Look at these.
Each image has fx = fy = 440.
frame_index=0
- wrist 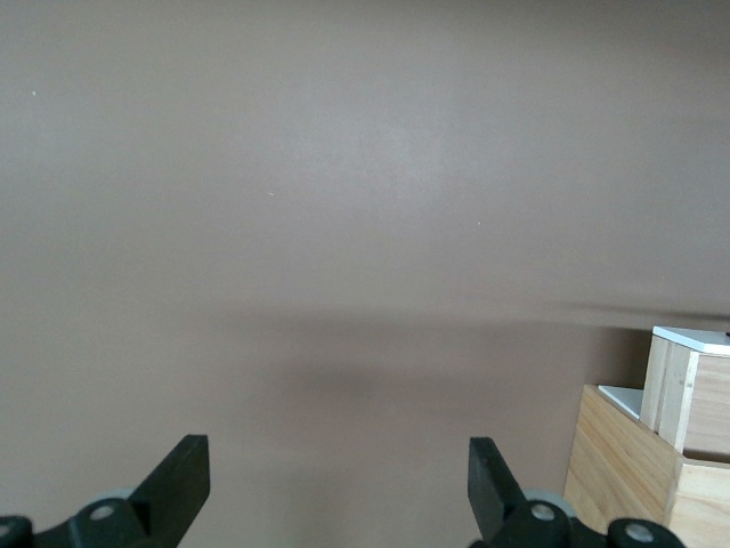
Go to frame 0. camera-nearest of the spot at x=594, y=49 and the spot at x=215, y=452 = the spot at x=594, y=49
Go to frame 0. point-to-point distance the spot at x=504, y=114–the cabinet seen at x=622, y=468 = 444 mm
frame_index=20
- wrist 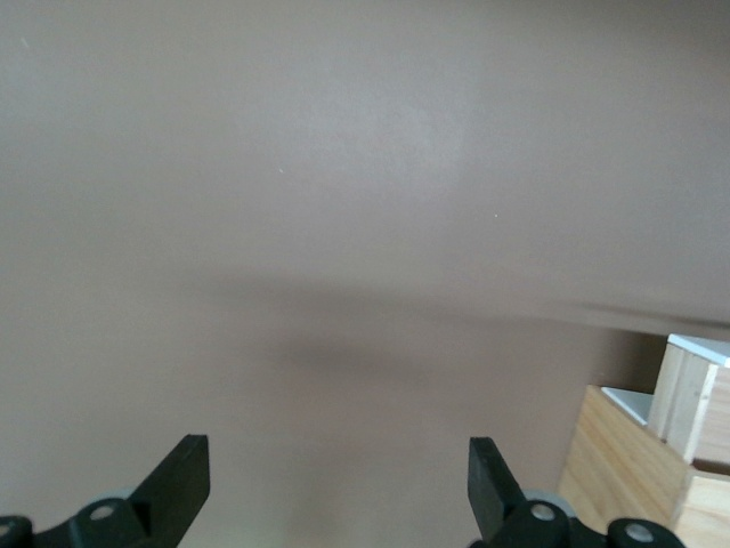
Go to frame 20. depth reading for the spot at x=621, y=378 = 607 mm
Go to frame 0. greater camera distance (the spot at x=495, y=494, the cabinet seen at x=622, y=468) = the cabinet seen at x=622, y=468
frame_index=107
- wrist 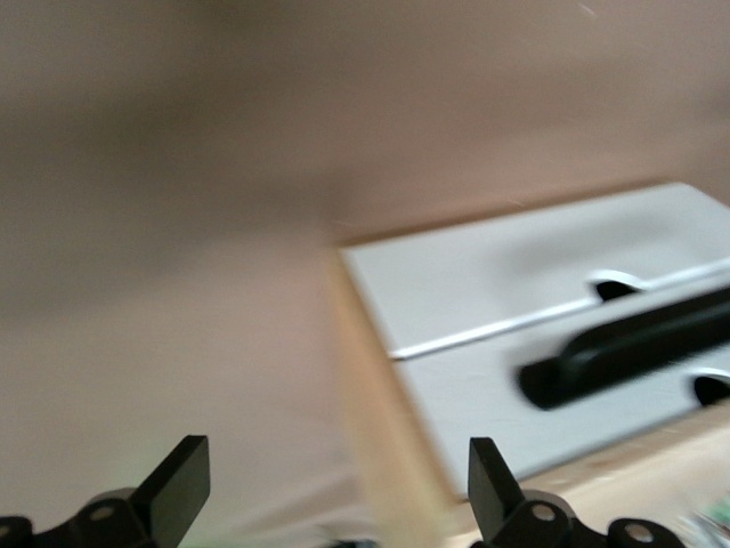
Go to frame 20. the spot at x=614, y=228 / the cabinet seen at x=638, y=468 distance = 287 mm
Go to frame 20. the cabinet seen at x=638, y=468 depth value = 474 mm
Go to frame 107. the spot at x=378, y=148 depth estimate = 296 mm
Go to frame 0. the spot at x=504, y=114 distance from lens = 564 mm
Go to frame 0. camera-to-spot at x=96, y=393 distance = 631 mm
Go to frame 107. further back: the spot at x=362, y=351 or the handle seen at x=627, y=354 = the spot at x=362, y=351
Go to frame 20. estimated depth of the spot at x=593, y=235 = 569 mm
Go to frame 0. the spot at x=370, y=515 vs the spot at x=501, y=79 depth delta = 89 mm
